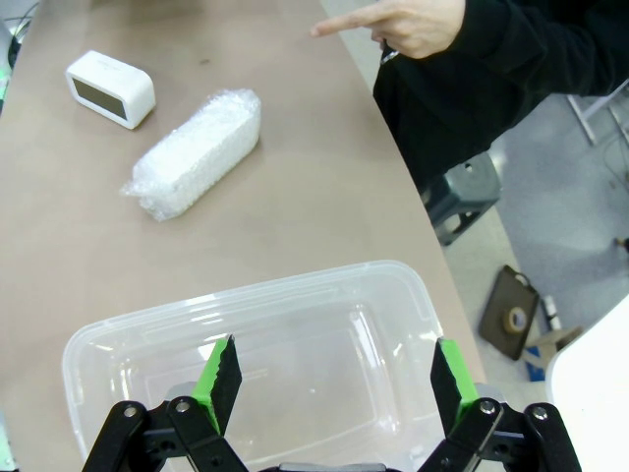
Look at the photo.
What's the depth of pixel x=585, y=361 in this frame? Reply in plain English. The range from the camera to pixel x=585, y=361 is 46.2 centimeters.
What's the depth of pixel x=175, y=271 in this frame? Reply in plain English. The range from the camera to pixel x=175, y=271 is 37.2 centimeters.
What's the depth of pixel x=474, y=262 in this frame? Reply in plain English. The range from the camera to pixel x=474, y=262 is 152.1 centimeters.
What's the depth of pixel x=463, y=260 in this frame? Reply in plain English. The range from the camera to pixel x=463, y=260 is 150.8 centimeters.
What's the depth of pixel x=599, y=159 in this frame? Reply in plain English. The range from the camera to pixel x=599, y=159 is 216.2 centimeters.
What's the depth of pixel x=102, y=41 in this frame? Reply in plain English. The range from the camera to pixel x=102, y=41 is 46.0 centimeters.
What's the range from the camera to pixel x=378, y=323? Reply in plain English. The estimated depth of pixel x=378, y=323 from the camera is 40.0 centimeters.
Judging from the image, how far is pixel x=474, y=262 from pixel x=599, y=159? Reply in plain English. The actual distance between pixel x=474, y=262 and pixel x=599, y=159 is close to 184.6 centimeters.
